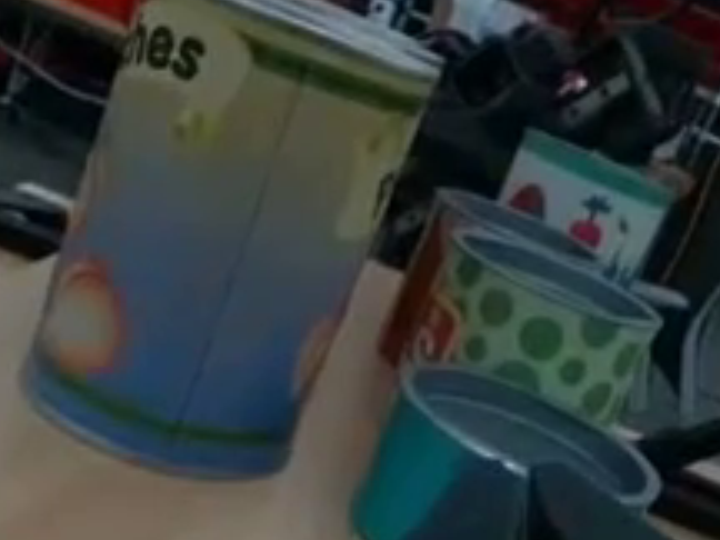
Prompt: What distance separates the spot at (211, 351) from the spot at (588, 518)?
A) 7.0 cm B) 3.4 cm C) 14.4 cm D) 29.5 cm
Response: C) 14.4 cm

Prompt: Which is farther from the spot the photo was taken from, the spot at (491, 428) or the spot at (588, 518)?
A) the spot at (588, 518) B) the spot at (491, 428)
Response: B) the spot at (491, 428)

Prompt: what is distance of the spot at (211, 351) to the camera
A) 4.7 cm B) 22.3 cm C) 48.8 cm D) 10.2 cm
Response: B) 22.3 cm

Prompt: how far between the spot at (55, 388) and the spot at (488, 251)
A) 27.7 cm B) 12.9 cm
Response: B) 12.9 cm

